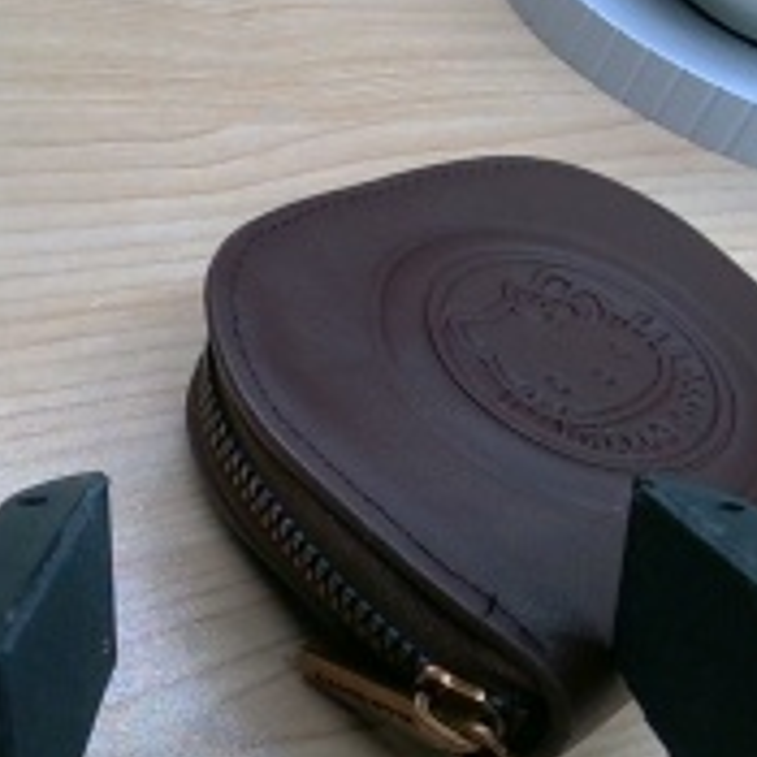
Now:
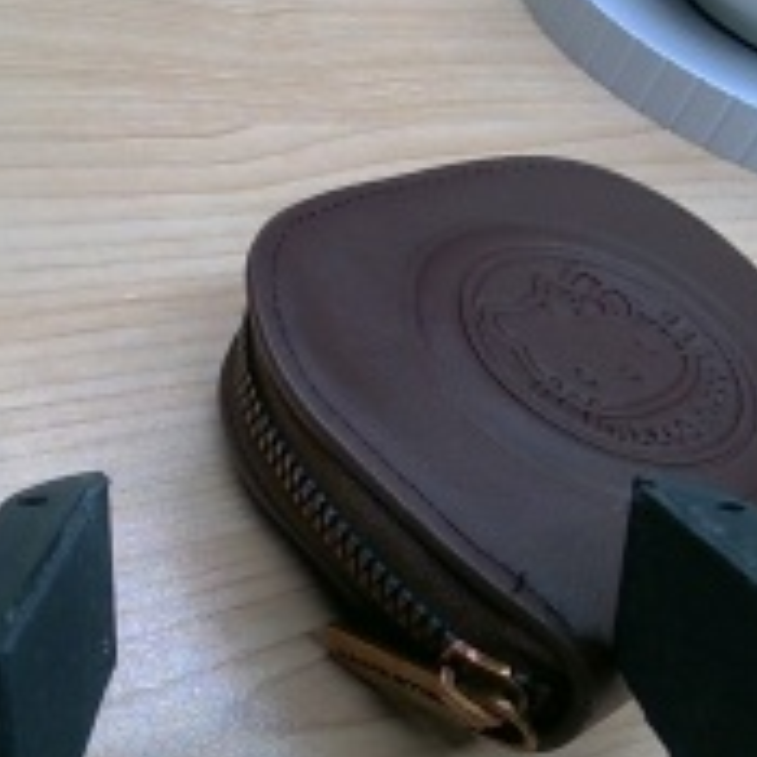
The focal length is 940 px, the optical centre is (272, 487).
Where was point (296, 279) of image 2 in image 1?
[257, 296]
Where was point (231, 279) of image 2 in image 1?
[200, 284]
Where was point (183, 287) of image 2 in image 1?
[151, 293]
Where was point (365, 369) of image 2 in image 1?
[324, 377]
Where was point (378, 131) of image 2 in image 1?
[354, 130]
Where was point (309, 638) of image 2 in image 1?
[275, 652]
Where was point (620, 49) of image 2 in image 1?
[602, 40]
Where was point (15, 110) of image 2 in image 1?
out of view
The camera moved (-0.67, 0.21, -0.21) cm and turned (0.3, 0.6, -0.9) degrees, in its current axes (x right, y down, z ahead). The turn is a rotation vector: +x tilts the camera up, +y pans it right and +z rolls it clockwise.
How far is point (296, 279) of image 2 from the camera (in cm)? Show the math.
Match in image 1: (257, 296)
Lens distortion: small
Corrected for the turn = (257, 296) rotated by (-0.3, -0.6, 0.9) degrees = (250, 301)
Disparity in x = 250 - 296 = -46 px
Pixels from centre = 250 - 272 = -22 px
Depth = (focal length × move right - pixels from centre × move ahead) / disparity = (940 × (-0.67) - (-22) × (-0.21)) / (-46) = (-629.8 - 4.62) / (-46) = -634.42 / (-46) = 13.8 cm
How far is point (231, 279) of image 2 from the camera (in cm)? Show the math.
Match in image 1: (200, 284)
Lens distortion: small
Corrected for the turn = (200, 284) rotated by (-0.3, -0.6, 0.9) degrees = (193, 288)
Disparity in x = 193 - 231 = -38 px
Pixels from centre = 193 - 272 = -79 px
Depth = (focal length × move right - pixels from centre × move ahead) / disparity = (940 × (-0.67) - (-79) × (-0.21)) / (-38) = (-629.8 - 16.59) / (-38) = -646.39 / (-38) = 17.0 cm
